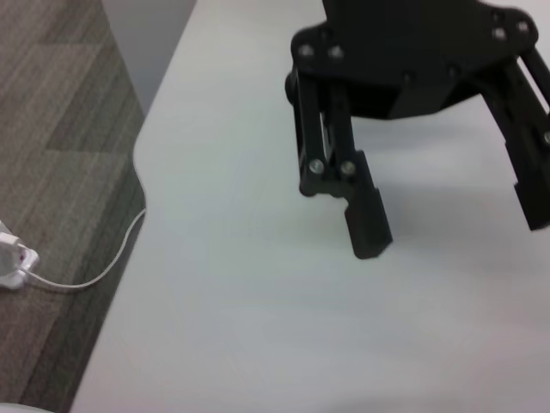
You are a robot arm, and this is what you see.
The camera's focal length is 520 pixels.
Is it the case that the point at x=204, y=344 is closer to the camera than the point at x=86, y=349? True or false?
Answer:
True.
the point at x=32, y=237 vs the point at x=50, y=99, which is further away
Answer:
The point at x=50, y=99.
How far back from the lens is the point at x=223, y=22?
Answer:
16.1 in.
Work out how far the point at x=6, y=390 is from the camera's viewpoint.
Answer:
39.7 in.
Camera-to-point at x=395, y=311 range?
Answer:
9.6 in.
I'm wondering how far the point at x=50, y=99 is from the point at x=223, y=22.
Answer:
51.5 in.
